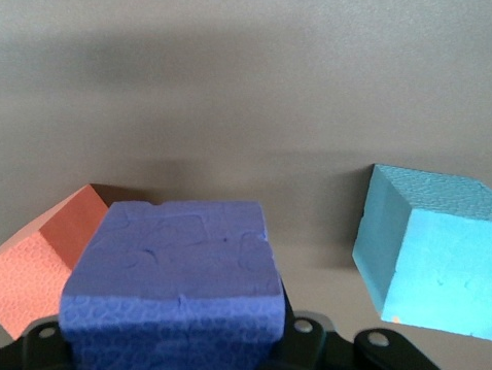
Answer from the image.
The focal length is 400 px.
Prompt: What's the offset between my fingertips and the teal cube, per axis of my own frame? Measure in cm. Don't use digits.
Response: twelve centimetres to the right, then zero centimetres up, then one centimetre forward

